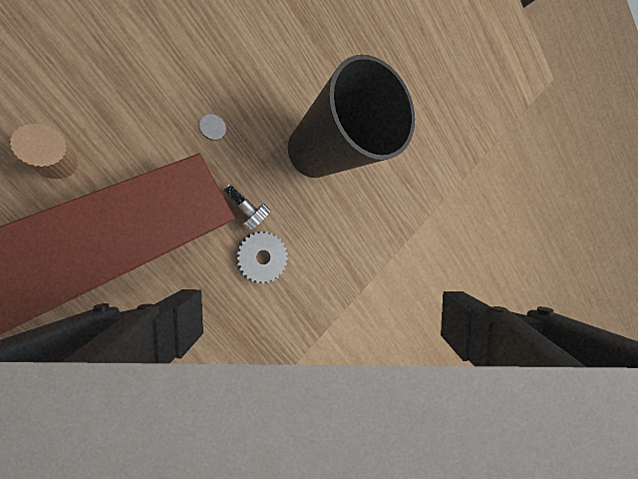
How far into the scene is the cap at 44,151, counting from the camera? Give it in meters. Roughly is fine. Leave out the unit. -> 0.18
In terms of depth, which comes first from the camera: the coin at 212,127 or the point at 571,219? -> coin at 212,127
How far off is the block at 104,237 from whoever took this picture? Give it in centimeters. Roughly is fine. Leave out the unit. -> 18
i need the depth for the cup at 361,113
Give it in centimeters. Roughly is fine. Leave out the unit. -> 25
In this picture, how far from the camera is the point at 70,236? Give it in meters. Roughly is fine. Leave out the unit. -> 0.17
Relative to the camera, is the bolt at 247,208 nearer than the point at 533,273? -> Yes
